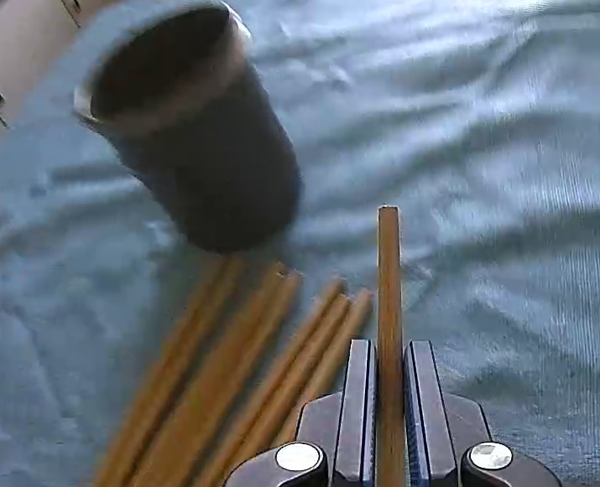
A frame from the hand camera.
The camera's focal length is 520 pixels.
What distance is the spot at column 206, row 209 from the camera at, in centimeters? 24.0 cm
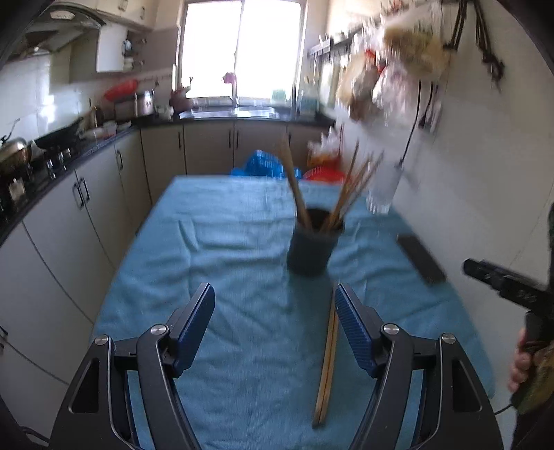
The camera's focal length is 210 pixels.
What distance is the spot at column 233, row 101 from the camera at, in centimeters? 156.0 cm
